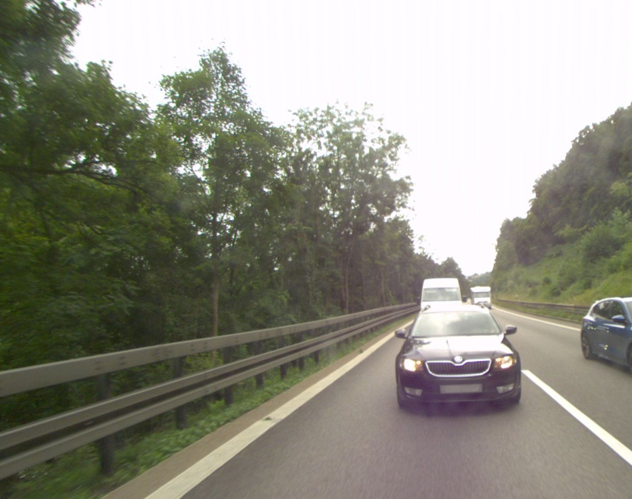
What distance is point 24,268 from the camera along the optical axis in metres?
12.8

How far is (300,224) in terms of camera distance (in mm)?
26657

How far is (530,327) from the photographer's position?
18.9 meters

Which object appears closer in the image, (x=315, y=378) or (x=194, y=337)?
(x=315, y=378)

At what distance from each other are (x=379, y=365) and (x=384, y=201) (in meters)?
25.6

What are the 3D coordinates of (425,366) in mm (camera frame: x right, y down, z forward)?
(1770, 1888, 6943)

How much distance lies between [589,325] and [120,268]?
17.2m

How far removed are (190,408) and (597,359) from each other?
747 centimetres

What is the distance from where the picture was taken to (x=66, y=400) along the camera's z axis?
180 inches

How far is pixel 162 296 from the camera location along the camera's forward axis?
20.5 metres

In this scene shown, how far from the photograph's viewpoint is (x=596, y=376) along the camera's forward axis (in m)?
7.46

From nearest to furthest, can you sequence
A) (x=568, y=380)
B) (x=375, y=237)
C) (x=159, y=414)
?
1. (x=159, y=414)
2. (x=568, y=380)
3. (x=375, y=237)

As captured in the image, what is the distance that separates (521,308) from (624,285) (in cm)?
1664

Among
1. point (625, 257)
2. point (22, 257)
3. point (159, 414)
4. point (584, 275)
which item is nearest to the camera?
point (159, 414)

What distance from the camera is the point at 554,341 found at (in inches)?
522

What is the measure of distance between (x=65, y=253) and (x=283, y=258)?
13.9m

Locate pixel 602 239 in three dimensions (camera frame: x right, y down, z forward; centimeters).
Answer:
(2219, -106, 3085)

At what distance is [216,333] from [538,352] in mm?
12227

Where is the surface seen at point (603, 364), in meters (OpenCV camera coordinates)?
(5.75, 2.27, 7.71)

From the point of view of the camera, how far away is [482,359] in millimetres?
6610

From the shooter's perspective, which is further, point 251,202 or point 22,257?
point 251,202

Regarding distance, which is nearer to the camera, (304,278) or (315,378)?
(315,378)

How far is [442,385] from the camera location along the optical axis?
17.7 feet
